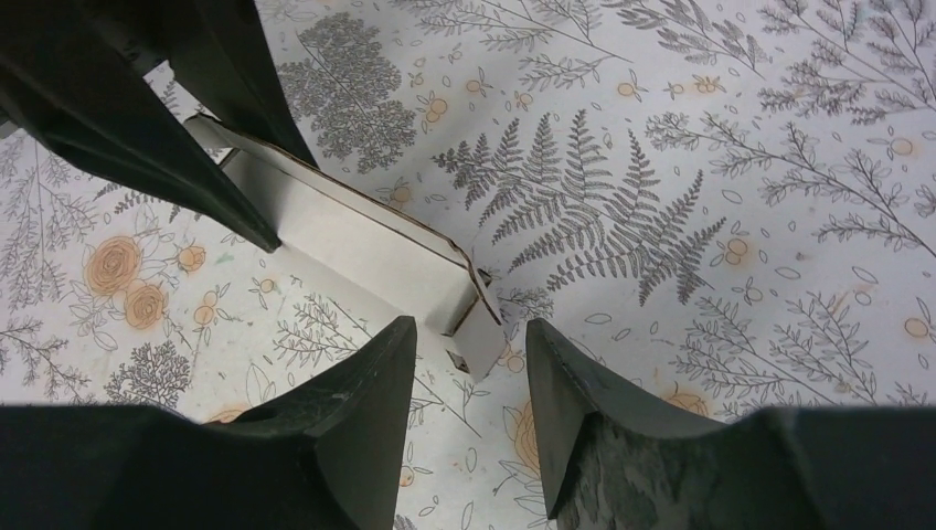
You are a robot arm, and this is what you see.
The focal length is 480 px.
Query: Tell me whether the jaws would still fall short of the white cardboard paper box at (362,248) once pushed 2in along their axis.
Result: No
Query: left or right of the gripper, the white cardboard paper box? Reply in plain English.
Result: Easy: left.
